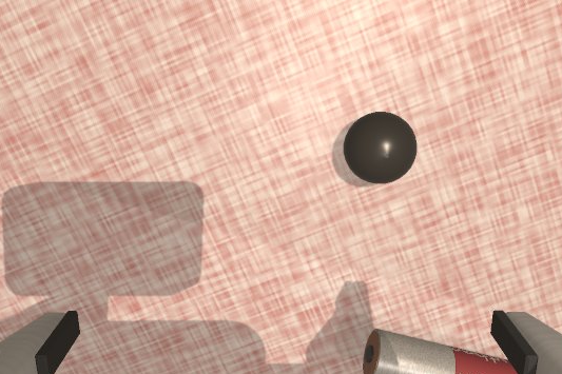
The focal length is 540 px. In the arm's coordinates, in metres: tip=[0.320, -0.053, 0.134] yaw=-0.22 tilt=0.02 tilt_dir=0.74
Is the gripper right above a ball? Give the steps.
Ball: at (380, 148)
Going straight down, the gripper lands at: (279, 193)
Error right in the picture ≈ 0.034 m
Error up in the picture ≈ 0.024 m
Picture right, in the arm's axes = (cos(yaw), sin(yaw)) = (cos(-0.22), sin(-0.22)) = (0.976, -0.218)
Picture up, in the arm's axes = (-sin(yaw), cos(yaw)) = (0.218, 0.976)
Move = error right × picture right + error up × picture up = 0.034 × (0.976, -0.218) + 0.024 × (0.218, 0.976) = (0.038, 0.016) m
Goal = tip + move = (0.320, -0.053) + (0.038, 0.016) = (0.358, -0.037) m
Length of the move = √(0.038² + 0.016²) = 0.041 m
Lined up (within 0.02 m)? 0.041 ≥ 0.02, so no
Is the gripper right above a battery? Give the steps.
Battery: at (427, 360)
Going straight down, the gripper lands at: (279, 193)
Error right in the picture ≈ 0.057 m
Error up in the picture ≈ -0.063 m
Picture right, in the arm's axes = (cos(yaw), sin(yaw)) = (cos(-0.22), sin(-0.22)) = (0.976, -0.218)
Picture up, in the arm's axes = (-sin(yaw), cos(yaw)) = (0.218, 0.976)
Move = error right × picture right + error up × picture up = 0.057 × (0.976, -0.218) + (-0.063) × (0.218, 0.976) = (0.042, -0.074) m
Goal = tip + move = (0.320, -0.053) + (0.042, -0.074) = (0.362, -0.127) m
Length of the move = √(0.042² + (-0.074)²) = 0.085 m
Lined up (within 0.02 m)? 0.085 ≥ 0.02, so no
